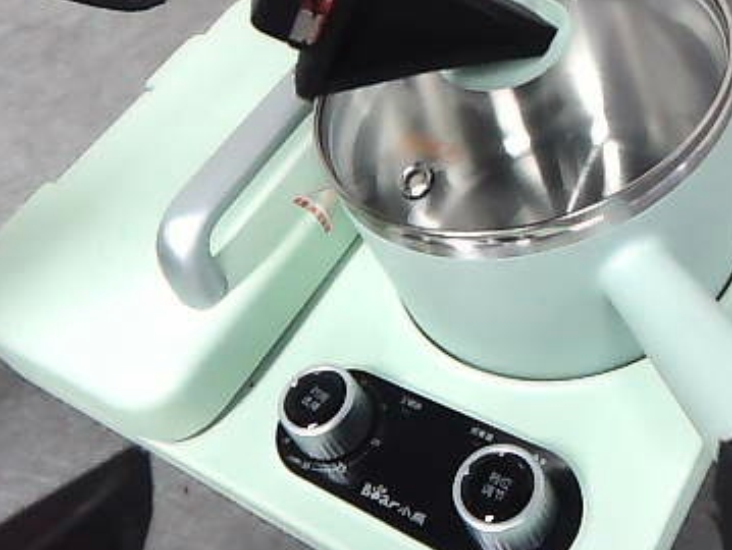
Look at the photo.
* **distance between the point at 425,331 and the steamer near 559,276:** 100mm
* **viewer distance to the steamer near 559,276:** 300mm
* **camera range to the point at 394,365:** 385mm
* **farther item, the point at 290,420 vs the point at 363,43:** the point at 290,420
